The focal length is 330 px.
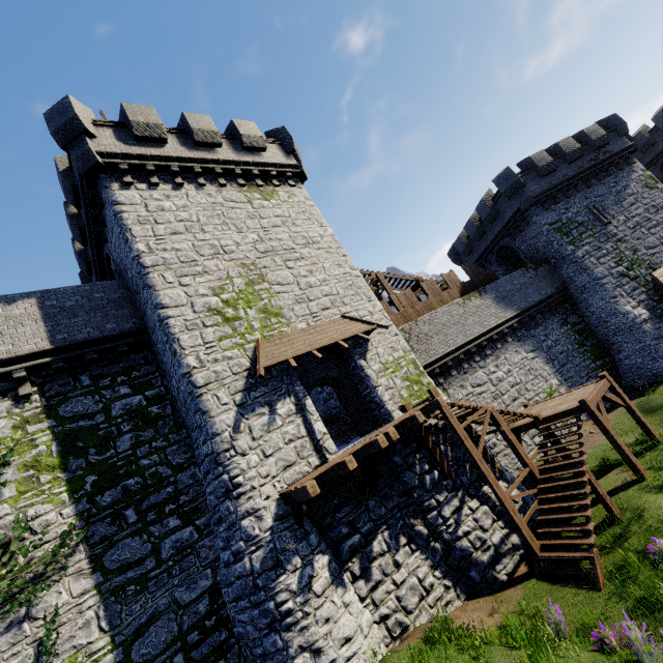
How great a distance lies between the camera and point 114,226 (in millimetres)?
13070

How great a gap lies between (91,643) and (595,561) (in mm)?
13994

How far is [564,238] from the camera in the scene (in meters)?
22.9

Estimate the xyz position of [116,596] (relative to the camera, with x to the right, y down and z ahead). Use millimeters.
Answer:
(-6201, 7635, 9562)

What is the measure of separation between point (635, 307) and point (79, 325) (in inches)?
1183

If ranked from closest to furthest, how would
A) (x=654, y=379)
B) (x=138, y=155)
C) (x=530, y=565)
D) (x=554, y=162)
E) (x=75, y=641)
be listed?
(x=75, y=641)
(x=530, y=565)
(x=138, y=155)
(x=654, y=379)
(x=554, y=162)

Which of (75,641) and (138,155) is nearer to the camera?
(75,641)

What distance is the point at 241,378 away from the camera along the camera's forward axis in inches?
448

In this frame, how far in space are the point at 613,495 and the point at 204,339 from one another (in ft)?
51.1

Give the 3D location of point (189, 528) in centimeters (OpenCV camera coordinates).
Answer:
(-476, 660, 1109)

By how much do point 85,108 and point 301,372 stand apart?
14286 millimetres

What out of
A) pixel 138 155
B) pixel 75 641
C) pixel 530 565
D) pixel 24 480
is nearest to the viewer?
pixel 75 641

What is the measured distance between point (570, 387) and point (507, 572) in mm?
13819

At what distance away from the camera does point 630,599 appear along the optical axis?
820 cm

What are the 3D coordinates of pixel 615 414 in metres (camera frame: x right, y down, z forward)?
(16.23, 4.76, 18.92)

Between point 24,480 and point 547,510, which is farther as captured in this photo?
point 547,510

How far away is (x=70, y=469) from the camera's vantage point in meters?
10.5

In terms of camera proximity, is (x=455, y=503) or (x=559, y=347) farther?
(x=559, y=347)

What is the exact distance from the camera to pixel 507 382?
19.7 metres

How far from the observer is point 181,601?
33.2 feet

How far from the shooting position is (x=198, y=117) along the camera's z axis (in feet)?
52.9

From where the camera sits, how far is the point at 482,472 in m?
11.5

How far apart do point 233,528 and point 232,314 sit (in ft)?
23.1
